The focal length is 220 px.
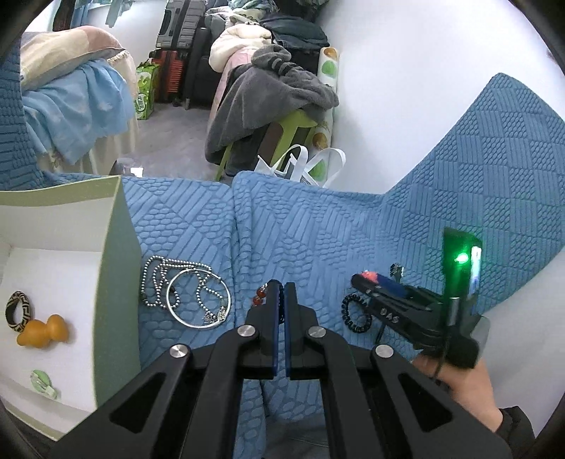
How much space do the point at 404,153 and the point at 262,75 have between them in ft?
1.68

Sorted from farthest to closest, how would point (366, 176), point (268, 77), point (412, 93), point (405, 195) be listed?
1. point (366, 176)
2. point (268, 77)
3. point (412, 93)
4. point (405, 195)

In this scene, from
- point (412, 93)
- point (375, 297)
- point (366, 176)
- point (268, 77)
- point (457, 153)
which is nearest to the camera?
point (375, 297)

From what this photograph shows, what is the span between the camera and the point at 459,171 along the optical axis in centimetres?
31.5

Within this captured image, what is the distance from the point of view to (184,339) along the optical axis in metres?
0.17

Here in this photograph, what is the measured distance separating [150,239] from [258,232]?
13.7cm

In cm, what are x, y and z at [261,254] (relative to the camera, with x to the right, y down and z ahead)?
(-2.2, 2.6, 26.4)

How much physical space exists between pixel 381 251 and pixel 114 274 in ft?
1.32

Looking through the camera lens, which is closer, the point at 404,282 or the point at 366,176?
the point at 404,282

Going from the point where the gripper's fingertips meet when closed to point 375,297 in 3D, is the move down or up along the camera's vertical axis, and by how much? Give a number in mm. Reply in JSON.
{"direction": "down", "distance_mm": 25}

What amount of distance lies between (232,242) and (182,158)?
89.1 centimetres

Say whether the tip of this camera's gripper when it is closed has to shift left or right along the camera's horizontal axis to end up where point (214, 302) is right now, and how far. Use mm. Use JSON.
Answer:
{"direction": "left", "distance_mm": 66}

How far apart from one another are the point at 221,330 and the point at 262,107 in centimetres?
63.2

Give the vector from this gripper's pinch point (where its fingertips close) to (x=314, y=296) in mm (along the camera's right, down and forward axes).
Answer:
(42, 43, 126)

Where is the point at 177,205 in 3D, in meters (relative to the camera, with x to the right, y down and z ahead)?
(-0.135, -0.037, 0.264)

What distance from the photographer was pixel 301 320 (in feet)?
0.29

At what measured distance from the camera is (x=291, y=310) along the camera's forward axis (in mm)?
95

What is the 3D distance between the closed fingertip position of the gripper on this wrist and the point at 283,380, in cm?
12.0

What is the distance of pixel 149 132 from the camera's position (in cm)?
98.3

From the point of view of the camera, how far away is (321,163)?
804 millimetres

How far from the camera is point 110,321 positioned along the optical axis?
0.09 m

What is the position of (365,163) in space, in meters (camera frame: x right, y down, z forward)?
(0.297, -0.240, 0.685)

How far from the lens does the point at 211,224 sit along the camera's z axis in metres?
0.26

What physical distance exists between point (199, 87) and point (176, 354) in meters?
1.56

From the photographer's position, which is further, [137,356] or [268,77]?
[268,77]

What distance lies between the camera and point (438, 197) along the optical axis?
1.174ft

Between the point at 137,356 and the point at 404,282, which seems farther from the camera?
the point at 404,282
